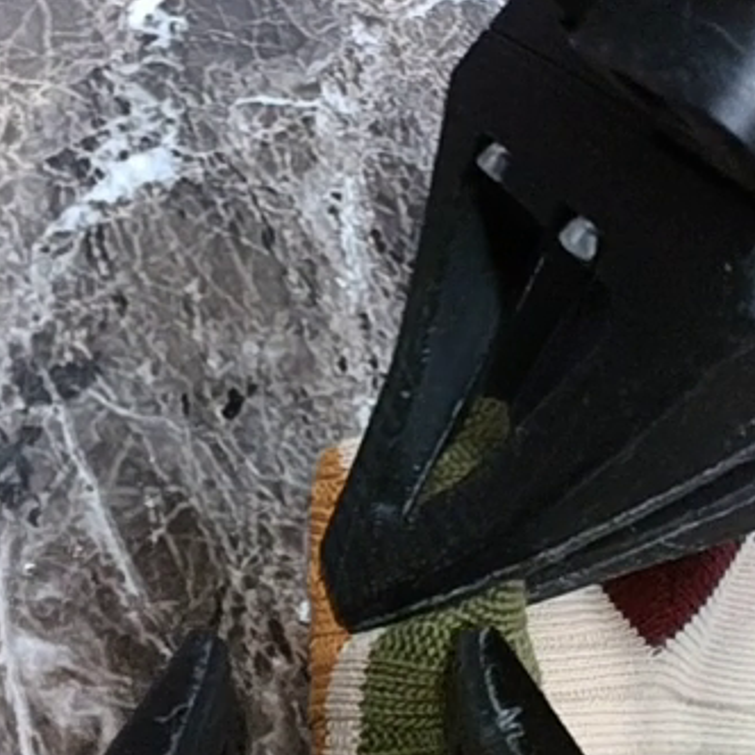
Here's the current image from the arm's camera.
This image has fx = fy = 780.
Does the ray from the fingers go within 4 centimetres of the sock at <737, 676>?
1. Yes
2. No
2

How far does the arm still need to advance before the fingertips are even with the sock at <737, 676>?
1.8 centimetres.

